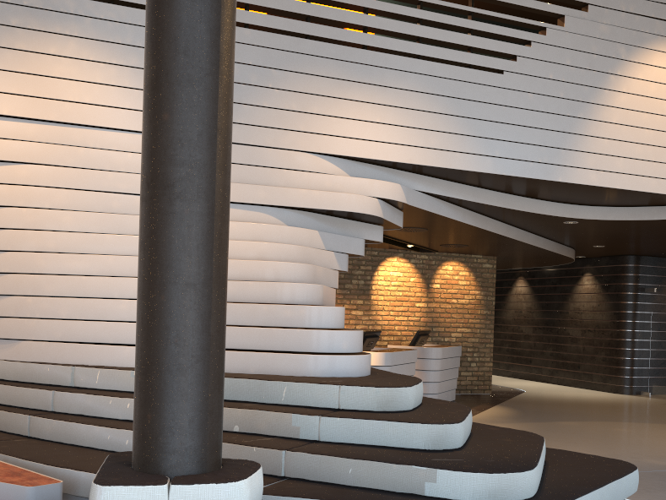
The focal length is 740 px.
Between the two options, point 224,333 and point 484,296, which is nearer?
point 224,333

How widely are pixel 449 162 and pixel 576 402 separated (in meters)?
6.74

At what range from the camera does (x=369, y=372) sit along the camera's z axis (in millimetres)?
5711

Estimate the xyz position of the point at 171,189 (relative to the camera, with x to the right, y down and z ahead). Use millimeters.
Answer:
(-644, -239, 2998)

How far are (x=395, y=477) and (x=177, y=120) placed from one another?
2305mm

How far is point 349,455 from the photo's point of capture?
4271 mm

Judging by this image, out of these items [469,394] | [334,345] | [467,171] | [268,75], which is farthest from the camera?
[469,394]

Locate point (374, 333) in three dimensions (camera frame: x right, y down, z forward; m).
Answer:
(0.57, 1.14, 10.12)

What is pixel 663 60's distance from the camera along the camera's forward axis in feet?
29.1

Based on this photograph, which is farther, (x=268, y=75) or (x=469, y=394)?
(x=469, y=394)

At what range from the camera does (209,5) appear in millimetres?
3091

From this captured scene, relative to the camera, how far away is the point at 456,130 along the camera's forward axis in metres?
7.72

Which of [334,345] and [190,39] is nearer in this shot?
[190,39]

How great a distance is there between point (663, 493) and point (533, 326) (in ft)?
36.4

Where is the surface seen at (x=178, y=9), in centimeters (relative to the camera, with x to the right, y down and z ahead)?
(-62, -95, 306)

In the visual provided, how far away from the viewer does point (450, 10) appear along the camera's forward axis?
25.9 ft

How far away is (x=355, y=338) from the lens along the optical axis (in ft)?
18.7

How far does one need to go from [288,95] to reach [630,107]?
13.4ft

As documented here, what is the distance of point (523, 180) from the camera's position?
26.9ft

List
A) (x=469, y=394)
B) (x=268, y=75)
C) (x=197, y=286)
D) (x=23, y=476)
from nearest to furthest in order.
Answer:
(x=197, y=286) → (x=23, y=476) → (x=268, y=75) → (x=469, y=394)

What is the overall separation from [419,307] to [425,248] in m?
1.23

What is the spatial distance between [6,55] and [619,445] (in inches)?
287

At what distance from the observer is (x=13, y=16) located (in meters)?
6.15
